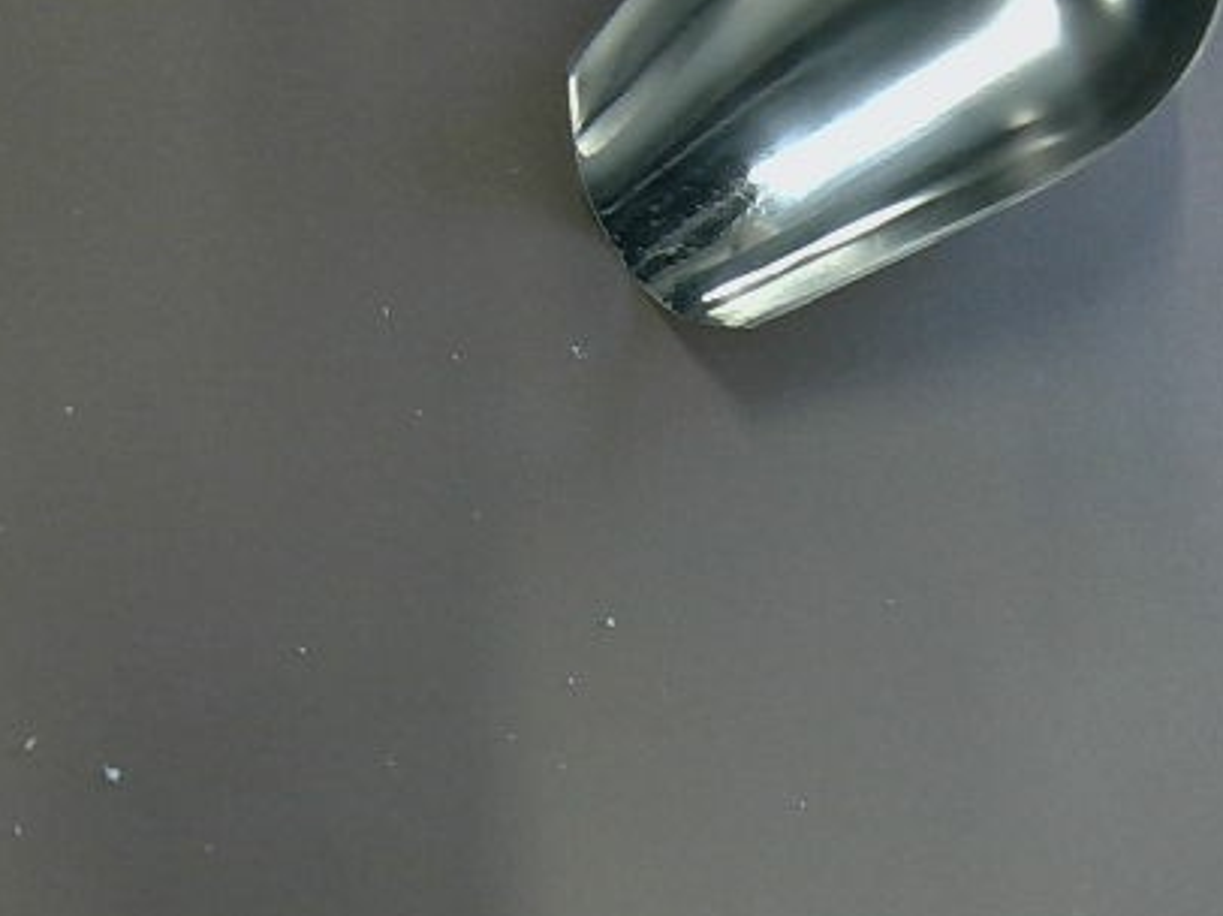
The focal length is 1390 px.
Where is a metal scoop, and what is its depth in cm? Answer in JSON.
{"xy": [811, 97], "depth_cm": 29.5}
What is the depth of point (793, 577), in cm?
32.2
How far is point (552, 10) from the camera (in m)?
0.318
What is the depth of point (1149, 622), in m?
0.326
